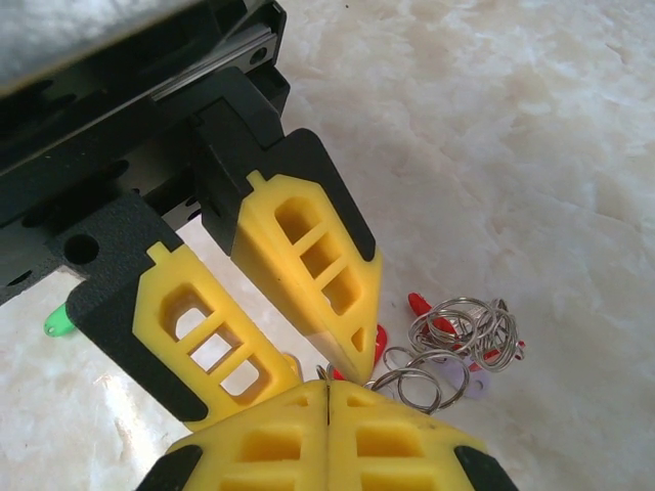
Is the spot at (412, 51) less than 0.7m away from where the picture was taken?
A: Yes B: No

A

The spot at (536, 126) — depth?
A: 0.33m B: 0.98m C: 1.69m D: 0.57m

A

Is the spot at (587, 385) in front of the spot at (643, 155), as seen from the camera?
A: No B: Yes

B

Is it the case that the spot at (459, 45) lies farther from the camera than the spot at (10, 208)?
A: Yes B: No

A

what is distance of the spot at (338, 129) to the camera
A: 0.35m B: 0.19m

A

